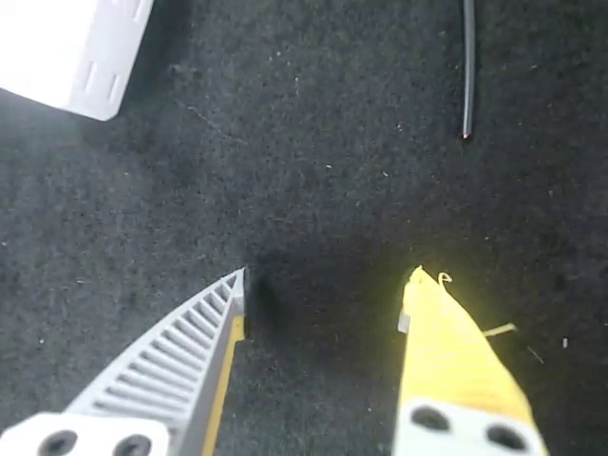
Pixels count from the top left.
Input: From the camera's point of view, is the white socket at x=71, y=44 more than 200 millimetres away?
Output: nope
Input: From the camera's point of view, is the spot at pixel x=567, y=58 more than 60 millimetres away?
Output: yep
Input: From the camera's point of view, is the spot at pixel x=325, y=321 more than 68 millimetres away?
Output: yep
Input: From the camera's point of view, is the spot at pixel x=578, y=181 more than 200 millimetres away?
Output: nope
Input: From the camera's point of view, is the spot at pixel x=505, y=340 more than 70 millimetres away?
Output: yep
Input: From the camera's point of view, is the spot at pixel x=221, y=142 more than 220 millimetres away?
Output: nope
